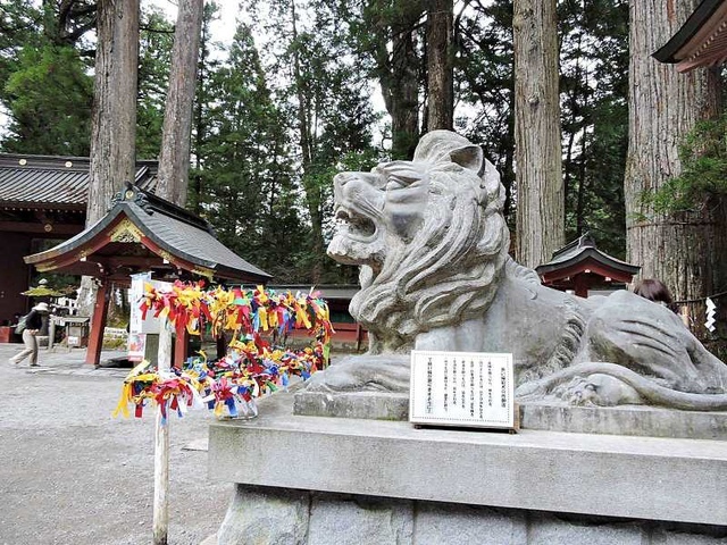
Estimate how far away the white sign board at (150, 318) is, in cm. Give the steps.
Opposite edges: (151, 272), (140, 333)
Real span ≈ 33.1 cm
Span in the image = √((151 − 140)² + (333 − 272)²) = 62 px
Focal length ≈ 500 px
Distance from the camera = focal length × real span ÷ span in the image = 500 × 33.1 ÷ 62 = 266.9 cm
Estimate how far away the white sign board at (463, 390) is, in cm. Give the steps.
Opposite edges: (409, 390), (514, 390)
Real span ≈ 37.9 cm
Span in the image = 514 − 409 = 105 px
Distance from the camera = focal length × real span ÷ span in the image = 500 × 37.9 ÷ 105 = 180.5 cm
